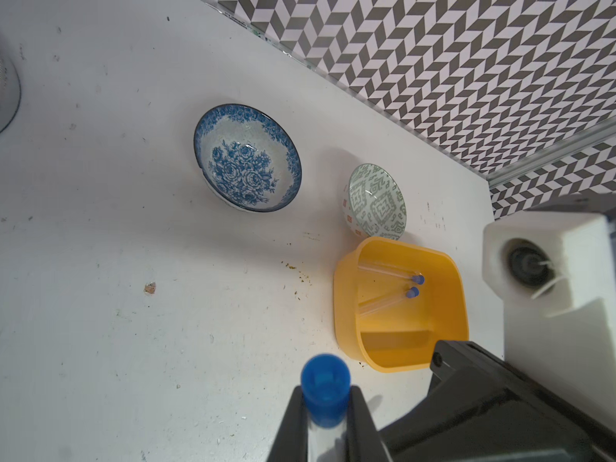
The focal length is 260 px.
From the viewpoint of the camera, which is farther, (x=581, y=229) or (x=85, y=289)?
(x=85, y=289)

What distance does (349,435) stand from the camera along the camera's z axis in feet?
0.242

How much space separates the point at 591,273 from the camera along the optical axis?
3.26 inches

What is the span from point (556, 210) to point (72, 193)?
13.87 inches

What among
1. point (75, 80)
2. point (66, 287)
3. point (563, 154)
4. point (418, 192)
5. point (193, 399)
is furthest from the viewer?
point (563, 154)

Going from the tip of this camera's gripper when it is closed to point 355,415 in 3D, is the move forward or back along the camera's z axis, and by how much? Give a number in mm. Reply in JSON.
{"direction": "back", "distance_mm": 20}

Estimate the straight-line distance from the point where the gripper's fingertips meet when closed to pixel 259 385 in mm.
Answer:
233

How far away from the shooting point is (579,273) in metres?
0.082

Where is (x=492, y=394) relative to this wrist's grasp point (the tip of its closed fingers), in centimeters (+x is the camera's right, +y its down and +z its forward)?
(7.5, 0.8, 1.1)

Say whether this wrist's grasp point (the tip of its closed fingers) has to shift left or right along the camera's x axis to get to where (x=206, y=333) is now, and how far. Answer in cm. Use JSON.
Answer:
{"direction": "left", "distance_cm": 11.1}

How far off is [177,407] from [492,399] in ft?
0.870

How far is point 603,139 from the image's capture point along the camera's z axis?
623 mm

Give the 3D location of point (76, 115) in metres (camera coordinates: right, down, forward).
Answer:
(-0.232, -0.108, 0.270)

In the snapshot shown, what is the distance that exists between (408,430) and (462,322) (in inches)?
15.67

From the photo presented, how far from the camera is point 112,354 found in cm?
23.0

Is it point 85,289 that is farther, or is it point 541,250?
point 85,289

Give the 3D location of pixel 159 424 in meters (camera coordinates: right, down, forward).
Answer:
(-0.139, 0.169, 0.233)

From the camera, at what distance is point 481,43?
462 mm

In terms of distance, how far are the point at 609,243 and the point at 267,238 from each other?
0.992 feet

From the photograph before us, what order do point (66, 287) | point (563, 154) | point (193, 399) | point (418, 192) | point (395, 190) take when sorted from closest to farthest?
point (66, 287)
point (193, 399)
point (395, 190)
point (418, 192)
point (563, 154)

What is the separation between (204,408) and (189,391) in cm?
2.2

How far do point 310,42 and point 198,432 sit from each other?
0.539 meters

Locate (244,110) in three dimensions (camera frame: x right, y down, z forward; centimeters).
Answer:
(-7.4, -13.1, 31.1)

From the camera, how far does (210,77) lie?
368 mm

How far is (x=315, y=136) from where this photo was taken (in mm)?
449

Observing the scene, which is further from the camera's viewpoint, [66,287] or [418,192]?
[418,192]

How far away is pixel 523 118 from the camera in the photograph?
23.98 inches
